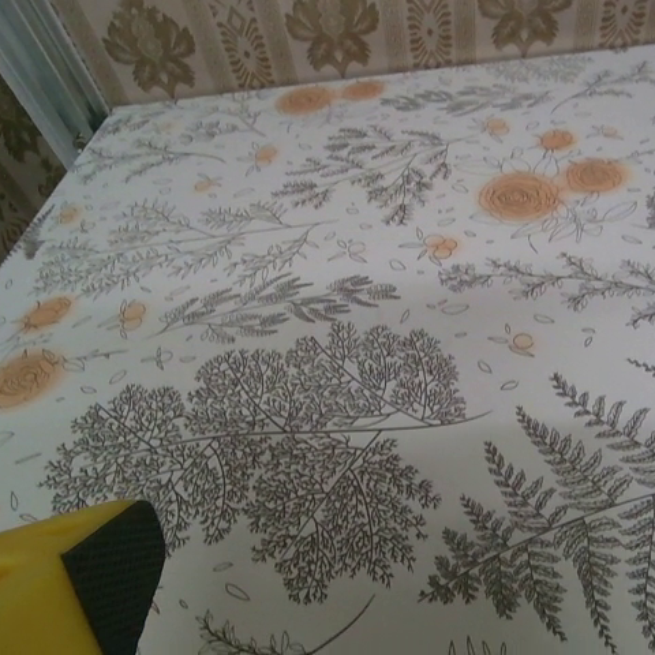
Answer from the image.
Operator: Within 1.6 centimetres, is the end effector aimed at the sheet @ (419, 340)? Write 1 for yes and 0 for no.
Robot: 0
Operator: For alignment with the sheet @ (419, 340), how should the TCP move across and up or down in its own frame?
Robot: right 0.3 centimetres; down 2.7 centimetres
